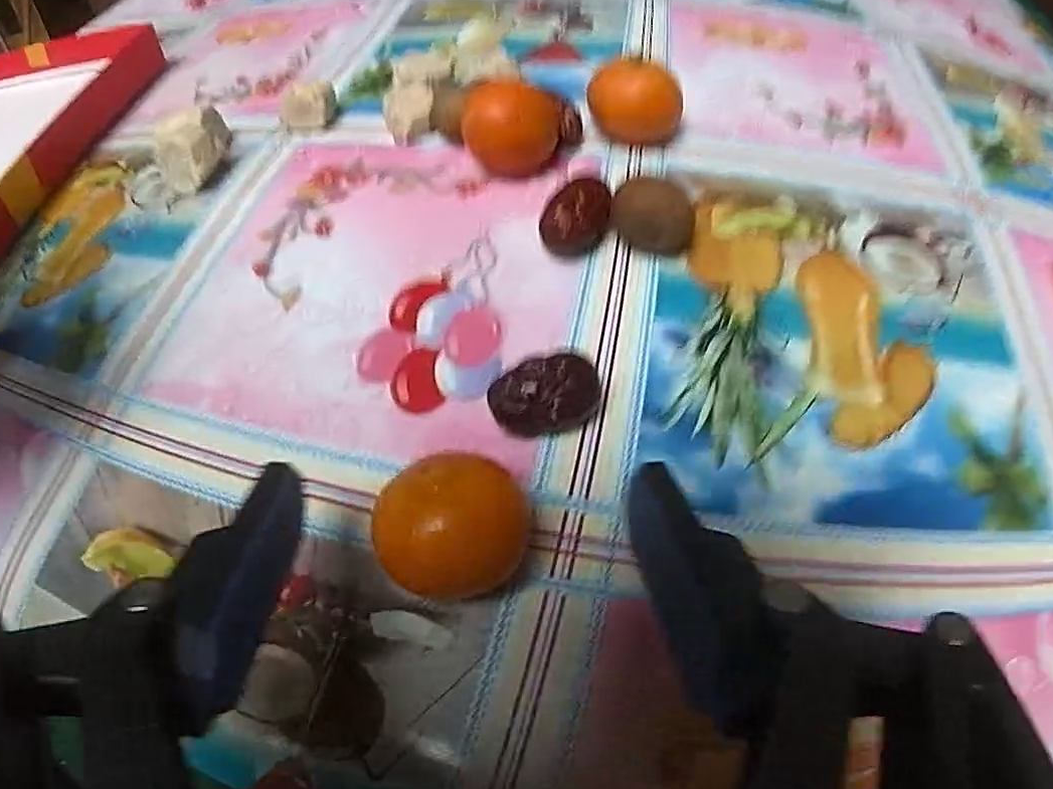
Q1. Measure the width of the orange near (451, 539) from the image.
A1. Approximately 31 mm.

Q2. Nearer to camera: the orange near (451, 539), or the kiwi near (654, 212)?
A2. The orange.

